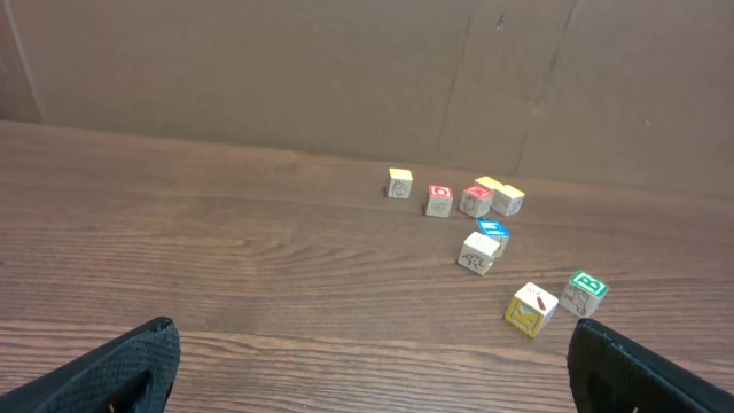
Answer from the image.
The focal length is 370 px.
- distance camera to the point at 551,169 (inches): 25.5
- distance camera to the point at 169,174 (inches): 19.2
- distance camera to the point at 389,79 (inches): 22.3
